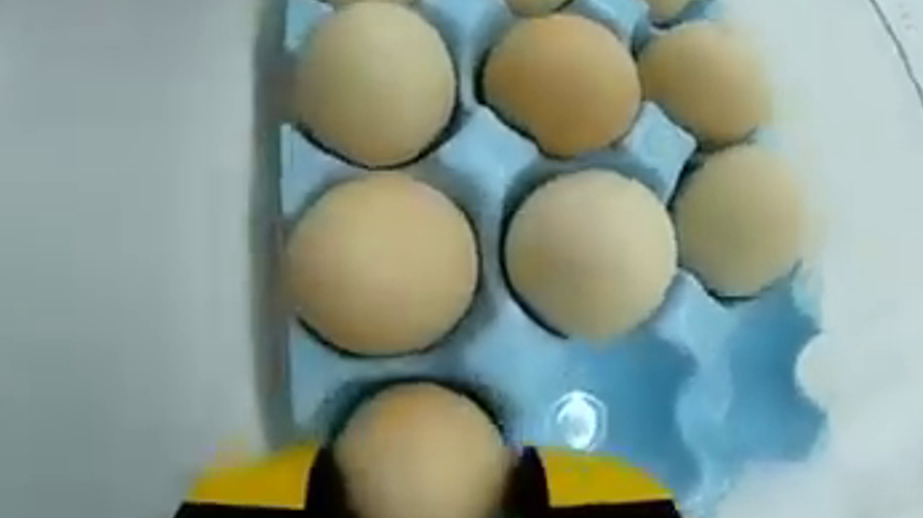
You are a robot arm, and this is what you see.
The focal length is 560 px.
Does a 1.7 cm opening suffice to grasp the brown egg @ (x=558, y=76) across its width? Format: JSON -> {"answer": false}
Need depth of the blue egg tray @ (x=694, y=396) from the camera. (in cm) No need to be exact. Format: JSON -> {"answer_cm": 13}
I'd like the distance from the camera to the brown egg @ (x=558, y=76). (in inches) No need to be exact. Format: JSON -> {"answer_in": 5}
